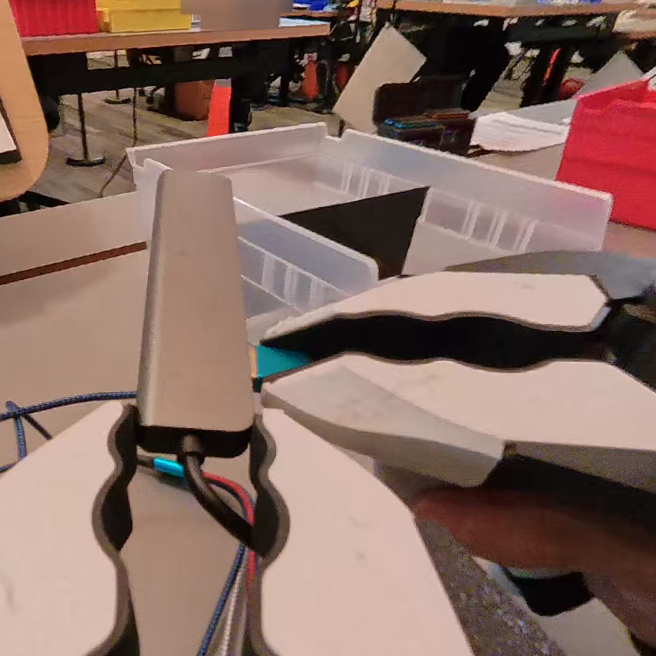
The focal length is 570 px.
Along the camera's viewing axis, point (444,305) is 16.7 cm out.
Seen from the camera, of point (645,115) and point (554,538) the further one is point (645,115).
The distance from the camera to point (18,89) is 43.5 cm.
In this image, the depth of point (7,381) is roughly 34.8 cm.
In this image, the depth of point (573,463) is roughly 12.9 cm.
